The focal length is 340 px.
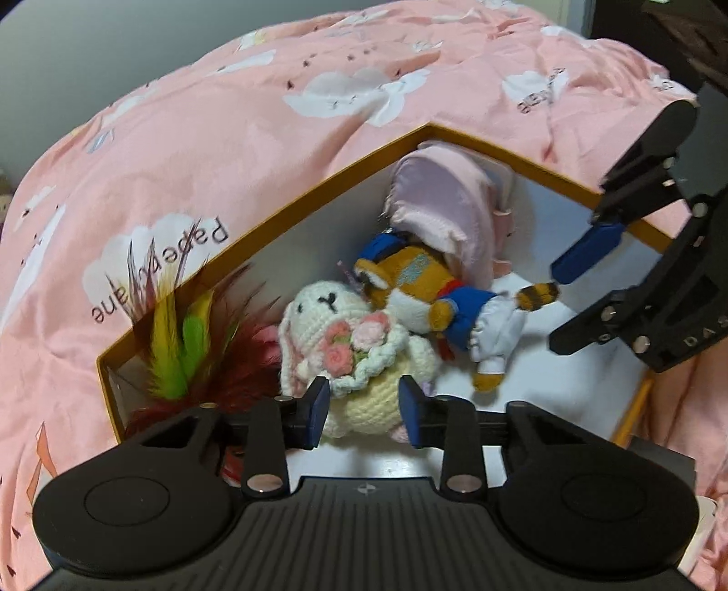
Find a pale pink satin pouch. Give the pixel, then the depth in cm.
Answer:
[444,205], 20.4 cm

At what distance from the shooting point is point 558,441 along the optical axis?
7.5 cm

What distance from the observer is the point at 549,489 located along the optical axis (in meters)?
0.05

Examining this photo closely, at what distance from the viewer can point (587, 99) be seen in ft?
1.03

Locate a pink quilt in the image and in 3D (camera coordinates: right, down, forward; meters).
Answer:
(237, 150), at (-0.135, -0.160, 0.313)

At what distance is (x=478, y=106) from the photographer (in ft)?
1.17

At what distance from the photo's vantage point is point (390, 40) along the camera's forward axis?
54.5cm

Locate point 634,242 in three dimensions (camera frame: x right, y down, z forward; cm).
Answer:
(17.1, -3.8, 16.2)

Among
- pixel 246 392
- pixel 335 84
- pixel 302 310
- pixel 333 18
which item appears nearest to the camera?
pixel 246 392

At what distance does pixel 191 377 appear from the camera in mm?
169

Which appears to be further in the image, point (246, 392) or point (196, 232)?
point (196, 232)

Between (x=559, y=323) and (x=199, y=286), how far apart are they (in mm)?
256

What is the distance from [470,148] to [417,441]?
20.8 cm

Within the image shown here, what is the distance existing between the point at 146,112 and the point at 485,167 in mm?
648

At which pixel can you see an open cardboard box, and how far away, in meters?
(291, 207), 0.194 meters

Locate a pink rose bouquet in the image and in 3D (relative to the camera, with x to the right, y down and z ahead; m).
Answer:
[346,350], at (-0.010, 0.025, 0.178)

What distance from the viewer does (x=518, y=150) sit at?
325mm

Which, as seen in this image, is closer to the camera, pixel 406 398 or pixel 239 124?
pixel 406 398

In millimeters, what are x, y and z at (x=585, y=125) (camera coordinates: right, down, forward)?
(252, -203, 286)

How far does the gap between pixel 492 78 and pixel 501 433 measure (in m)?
0.47

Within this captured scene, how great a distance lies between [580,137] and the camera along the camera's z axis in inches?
11.16
